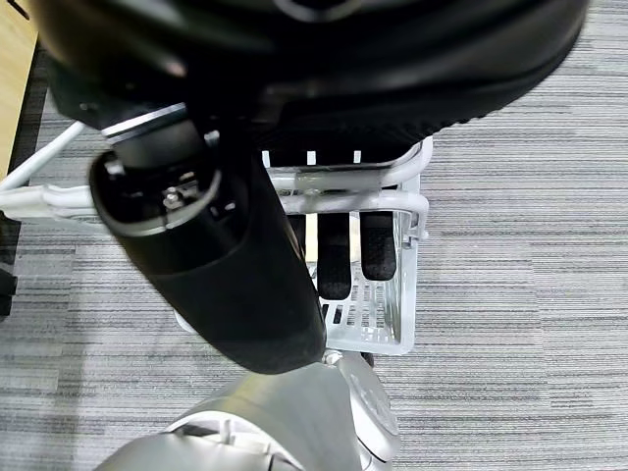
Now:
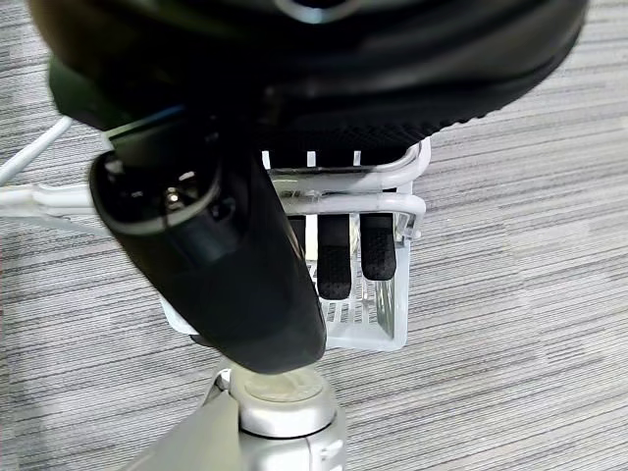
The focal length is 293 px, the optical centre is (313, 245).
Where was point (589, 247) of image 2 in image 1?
[618, 301]
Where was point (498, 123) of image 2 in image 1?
[545, 162]
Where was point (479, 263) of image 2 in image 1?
[498, 294]
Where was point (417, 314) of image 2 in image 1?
[425, 329]
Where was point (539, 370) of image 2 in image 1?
[539, 411]
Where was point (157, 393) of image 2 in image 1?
[182, 346]
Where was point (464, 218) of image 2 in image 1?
[491, 248]
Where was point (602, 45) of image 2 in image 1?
out of view
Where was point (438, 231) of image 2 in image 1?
[461, 255]
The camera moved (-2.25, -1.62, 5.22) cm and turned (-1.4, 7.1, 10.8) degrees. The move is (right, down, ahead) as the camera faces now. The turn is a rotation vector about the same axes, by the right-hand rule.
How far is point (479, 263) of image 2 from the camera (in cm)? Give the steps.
Match in image 1: (498, 294)
Lens distortion: small
Without the rotation = (498, 294) rotated by (1.4, -7.1, -10.8) degrees = (455, 254)
Disparity in x = 455 − 479 = -24 px
Pixels from centre = 455 − 313 = 142 px
Depth = (focal length × move right − pixels from centre × move ahead) ÷ disparity = (293 × (-2.25) − 142 × 5.22) ÷ (-24) = (-659.25 − 741.24) ÷ (-24) = -1400.49 ÷ (-24) = 58.4 cm
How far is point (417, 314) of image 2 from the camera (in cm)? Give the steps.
Match in image 1: (425, 329)
Lens distortion: small
Without the rotation = (425, 329) rotated by (1.4, -7.1, -10.8) degrees = (397, 300)
Disparity in x = 397 − 417 = -20 px
Pixels from centre = 397 − 313 = 84 px
Depth = (focal length × move right − pixels from centre × move ahead) ÷ disparity = (293 × (-2.25) − 84 × 5.22) ÷ (-20) = (-659.25 − 438.48) ÷ (-20) = -1097.73 ÷ (-20) = 54.9 cm
